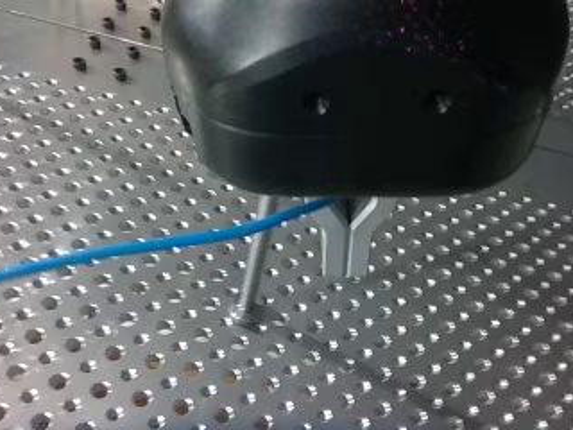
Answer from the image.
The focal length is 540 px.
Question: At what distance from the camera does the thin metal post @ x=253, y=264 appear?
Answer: 10.5 in

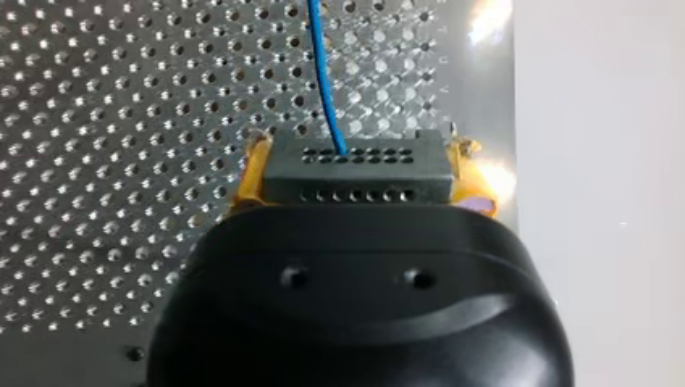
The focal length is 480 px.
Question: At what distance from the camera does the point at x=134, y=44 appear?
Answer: 13.2 in

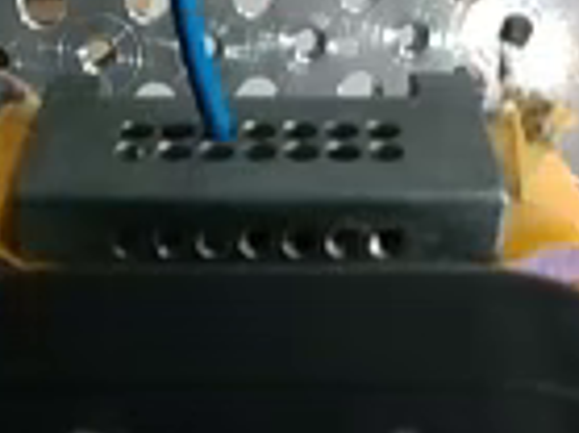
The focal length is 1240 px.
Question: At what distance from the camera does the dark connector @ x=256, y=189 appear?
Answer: 4.2 in

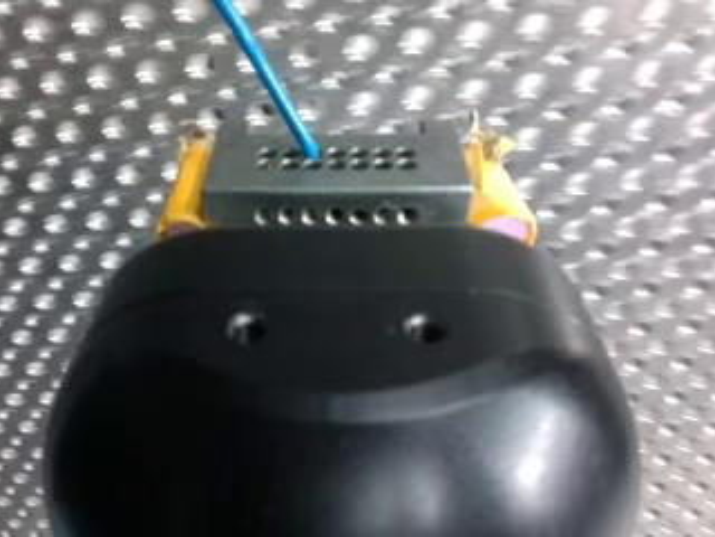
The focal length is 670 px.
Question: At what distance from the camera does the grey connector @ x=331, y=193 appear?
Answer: 4.1 in

